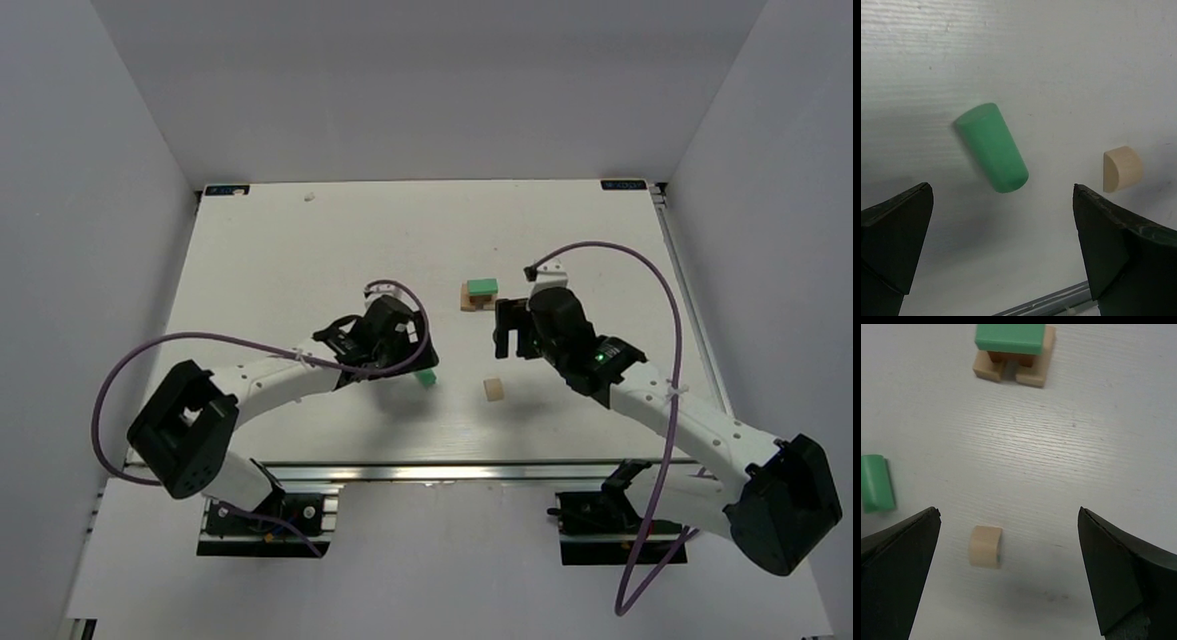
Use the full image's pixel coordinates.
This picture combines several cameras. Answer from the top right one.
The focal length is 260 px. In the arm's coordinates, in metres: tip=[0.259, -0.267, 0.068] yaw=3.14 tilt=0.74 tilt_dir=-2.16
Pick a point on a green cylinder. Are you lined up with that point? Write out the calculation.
Green cylinder: at (991, 156)
Where the gripper would land if it went straight down: (971, 163)
Error right in the picture ≈ 0.006 m
Error up in the picture ≈ 0.012 m
Picture right, in the arm's axes = (cos(yaw), sin(yaw)) = (cos(3.14), sin(3.14)) = (-1.000, 0.002)
Picture up, in the arm's axes = (-sin(yaw), cos(yaw)) = (-0.002, -1.000)
Move = error right · picture right + error up · picture up = 0.006 · (-1.000, 0.002) + 0.012 · (-0.002, -1.000) = (-0.006, -0.012) m
Goal = tip + move = (0.259, -0.267) + (-0.006, -0.012) = (0.253, -0.279) m
Length of the move = √((-0.006)² + (-0.012)²) = 0.013 m
Lined up (within 0.02 m)? 0.013 < 0.02, so yes
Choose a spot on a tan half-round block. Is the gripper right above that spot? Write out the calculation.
Tan half-round block: at (1123, 168)
Where the gripper would land if it went straight down: (971, 163)
Error right in the picture ≈ 0.139 m
Error up in the picture ≈ -0.019 m
Picture right, in the arm's axes = (cos(yaw), sin(yaw)) = (cos(3.14), sin(3.14)) = (-1.000, 0.002)
Picture up, in the arm's axes = (-sin(yaw), cos(yaw)) = (-0.002, -1.000)
Move = error right · picture right + error up · picture up = 0.139 · (-1.000, 0.002) + (-0.019) · (-0.002, -1.000) = (-0.139, 0.019) m
Goal = tip + move = (0.259, -0.267) + (-0.139, 0.019) = (0.120, -0.248) m
Length of the move = √((-0.139)² + 0.019²) = 0.140 m
Lined up (within 0.02 m)? 0.140 ≥ 0.02, so no
